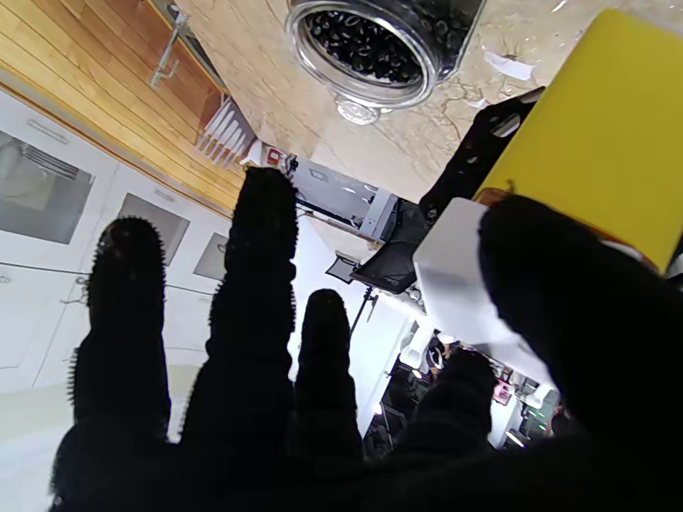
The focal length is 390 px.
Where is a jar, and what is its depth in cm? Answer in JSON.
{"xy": [418, 29], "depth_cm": 19.7}
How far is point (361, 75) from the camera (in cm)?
28.1
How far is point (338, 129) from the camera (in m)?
0.714
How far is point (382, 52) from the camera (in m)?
0.263
